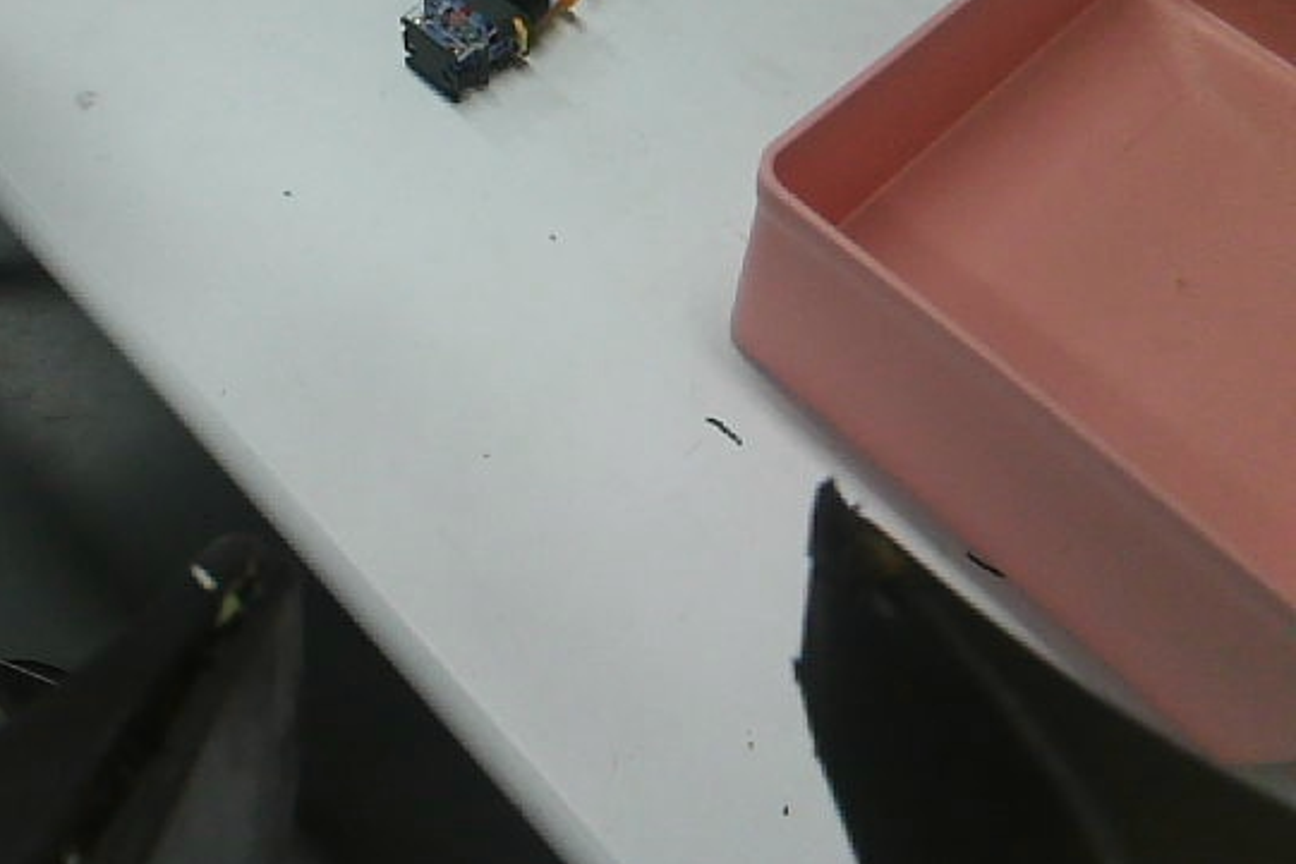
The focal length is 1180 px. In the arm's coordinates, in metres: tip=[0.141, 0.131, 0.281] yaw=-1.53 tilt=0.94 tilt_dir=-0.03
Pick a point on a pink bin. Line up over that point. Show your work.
Pink bin: pixel (1021, 271)
Spot straight below the gripper: below the picture
Gap right in the picture ≈ 0.211 m
Gap up in the picture ≈ 0.220 m
Picture right, in the arm's axes = (cos(yaw), sin(yaw)) = (cos(-1.53), sin(-1.53)) = (0.041, -0.999)
Picture up, in the arm's axes = (-sin(yaw), cos(yaw)) = (0.999, 0.041)
Move = gap right * picture right + gap up * picture up = 0.211 * (0.041, -0.999) + 0.220 * (0.999, 0.041) = (0.228, -0.202) m
New position = tip + move = (0.141, 0.131) + (0.228, -0.202) = (0.369, -0.071) m
Distance to move = sqrt(0.228^2 + (-0.202)^2) = 0.305 m
Lined up before moving (within 0.02 m)? 0.305 >= 0.02, so no
